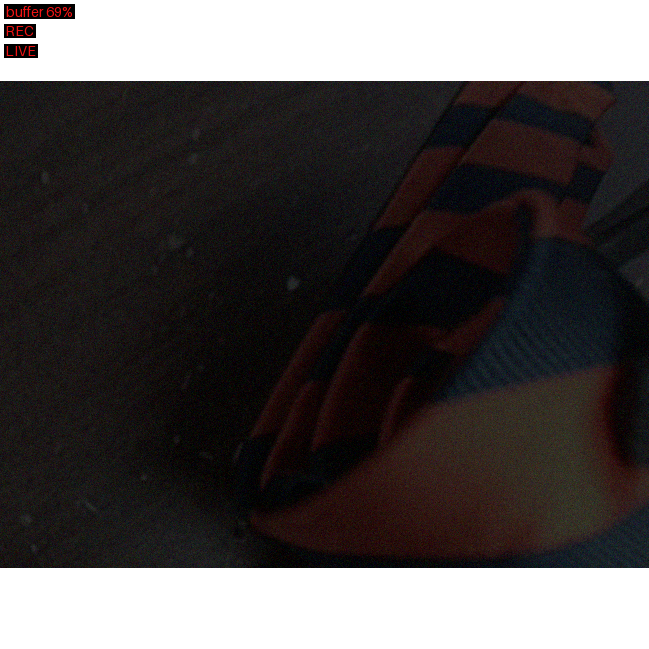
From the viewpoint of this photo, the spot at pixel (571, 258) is 0.071 m away.
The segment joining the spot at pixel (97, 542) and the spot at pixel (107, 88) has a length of 0.093 m.
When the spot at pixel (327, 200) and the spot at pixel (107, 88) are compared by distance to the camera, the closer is the spot at pixel (107, 88).
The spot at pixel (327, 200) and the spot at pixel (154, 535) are 0.085 m apart.
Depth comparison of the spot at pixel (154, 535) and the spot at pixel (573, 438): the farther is the spot at pixel (154, 535).
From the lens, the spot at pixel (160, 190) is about 0.113 m away.
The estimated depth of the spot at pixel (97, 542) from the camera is 0.088 m.
